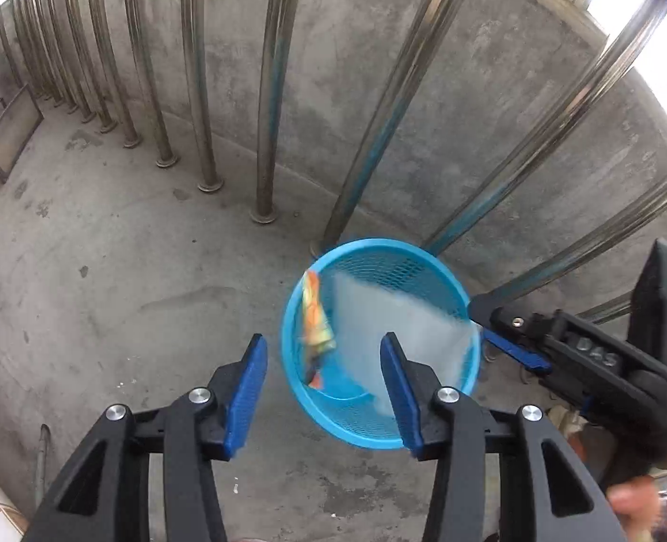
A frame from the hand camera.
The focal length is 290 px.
the concrete floor at x=110, y=275 z-depth	47.5 cm.
which farther the point at x=280, y=144 or the point at x=277, y=473	The point at x=280, y=144.
true distance the concrete floor at x=110, y=275 to the point at x=543, y=266	76.7 cm.
the point at x=543, y=266 z-depth	33.5 cm.
depth gap the point at x=363, y=26 vs the point at x=242, y=397	21.9 cm.
the point at x=243, y=303 distance from lens	52.4 cm.
the point at x=260, y=401 depth value	46.6 cm.
